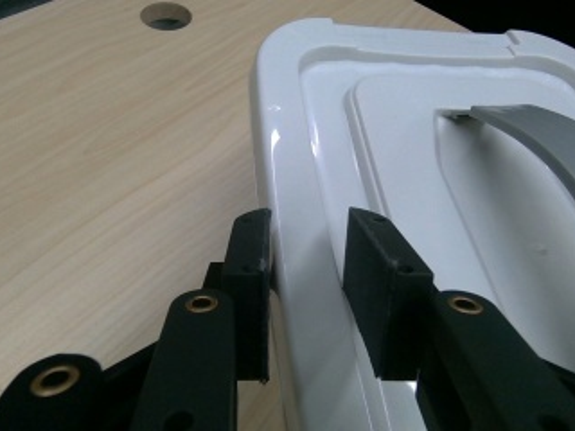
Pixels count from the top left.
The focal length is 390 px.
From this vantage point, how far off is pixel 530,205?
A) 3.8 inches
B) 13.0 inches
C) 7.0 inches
C

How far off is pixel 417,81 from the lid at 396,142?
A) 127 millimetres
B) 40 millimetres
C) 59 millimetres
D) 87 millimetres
B

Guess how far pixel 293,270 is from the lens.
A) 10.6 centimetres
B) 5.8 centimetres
A

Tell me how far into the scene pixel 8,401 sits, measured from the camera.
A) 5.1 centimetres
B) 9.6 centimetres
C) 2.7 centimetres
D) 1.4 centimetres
A

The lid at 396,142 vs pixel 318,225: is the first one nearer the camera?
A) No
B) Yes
A

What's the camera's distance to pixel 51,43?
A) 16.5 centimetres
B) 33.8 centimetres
B

